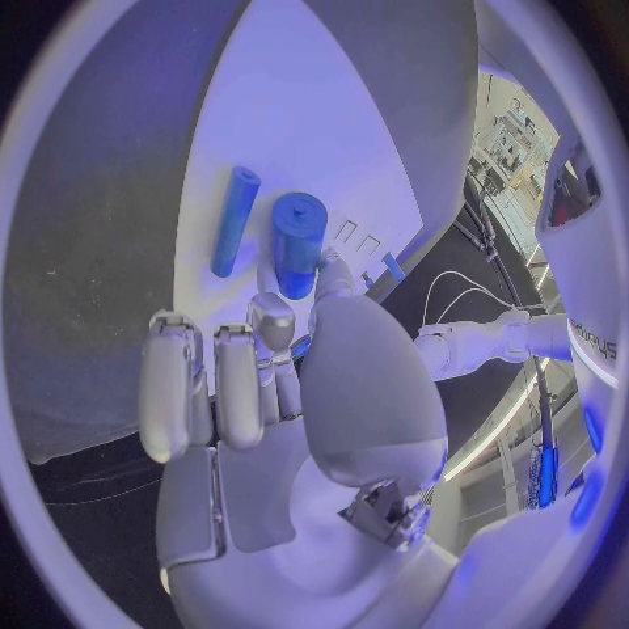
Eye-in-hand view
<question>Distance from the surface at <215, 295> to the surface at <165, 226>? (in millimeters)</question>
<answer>61 mm.</answer>
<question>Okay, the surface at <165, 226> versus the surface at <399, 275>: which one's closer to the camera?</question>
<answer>The surface at <165, 226>.</answer>
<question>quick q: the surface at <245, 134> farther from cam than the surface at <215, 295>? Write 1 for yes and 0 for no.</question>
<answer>0</answer>
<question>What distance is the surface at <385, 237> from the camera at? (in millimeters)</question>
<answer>234 mm.</answer>
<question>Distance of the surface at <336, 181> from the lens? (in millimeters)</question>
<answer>114 mm.</answer>
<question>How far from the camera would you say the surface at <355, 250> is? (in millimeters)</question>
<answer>176 mm.</answer>
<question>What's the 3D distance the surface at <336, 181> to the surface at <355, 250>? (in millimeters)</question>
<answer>73 mm.</answer>
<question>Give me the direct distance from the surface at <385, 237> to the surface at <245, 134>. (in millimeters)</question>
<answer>225 mm.</answer>
